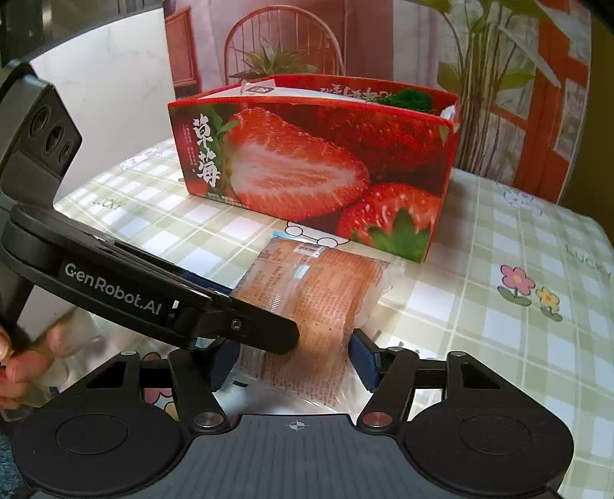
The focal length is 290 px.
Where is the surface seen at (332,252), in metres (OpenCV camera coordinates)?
(0.022, -0.009, 0.168)

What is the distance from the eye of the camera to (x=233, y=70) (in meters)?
0.68

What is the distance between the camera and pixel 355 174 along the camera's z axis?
0.717ft

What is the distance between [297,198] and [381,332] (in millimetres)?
147

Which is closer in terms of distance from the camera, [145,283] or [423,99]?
[145,283]

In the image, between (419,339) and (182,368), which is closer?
(182,368)

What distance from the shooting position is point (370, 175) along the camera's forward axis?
0.21 m

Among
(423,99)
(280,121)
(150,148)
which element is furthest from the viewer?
(150,148)

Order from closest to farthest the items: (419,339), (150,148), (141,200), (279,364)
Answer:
(279,364) < (419,339) < (141,200) < (150,148)

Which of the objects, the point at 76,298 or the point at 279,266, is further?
the point at 279,266

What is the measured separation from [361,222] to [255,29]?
2.231 feet

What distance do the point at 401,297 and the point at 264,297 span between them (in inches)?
4.65

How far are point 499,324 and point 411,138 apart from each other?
15.7 cm

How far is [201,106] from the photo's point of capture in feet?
0.83

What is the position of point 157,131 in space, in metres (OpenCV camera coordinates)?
(-0.598, -0.595, 1.048)

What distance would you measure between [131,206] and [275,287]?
317 millimetres

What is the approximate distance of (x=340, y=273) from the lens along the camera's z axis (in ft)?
0.50

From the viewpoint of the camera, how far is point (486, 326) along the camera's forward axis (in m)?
0.18

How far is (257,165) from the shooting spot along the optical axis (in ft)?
0.88

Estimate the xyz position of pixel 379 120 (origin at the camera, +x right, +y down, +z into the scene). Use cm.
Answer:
(6.0, -10.5, 17.9)

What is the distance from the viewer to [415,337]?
0.609 ft

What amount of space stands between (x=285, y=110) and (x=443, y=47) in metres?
0.41

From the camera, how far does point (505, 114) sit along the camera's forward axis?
35.2 cm
